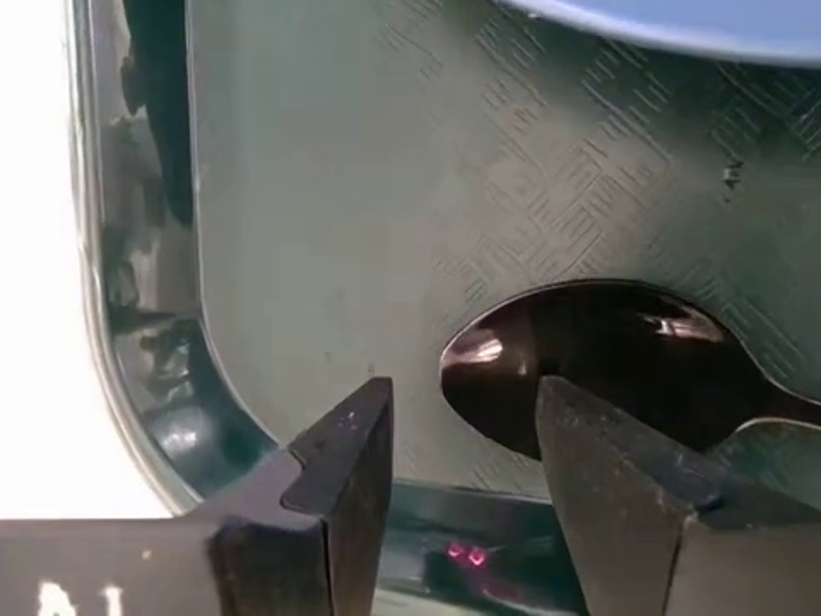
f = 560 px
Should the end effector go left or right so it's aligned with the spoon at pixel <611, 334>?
right

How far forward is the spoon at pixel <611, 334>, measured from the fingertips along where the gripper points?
8 millimetres

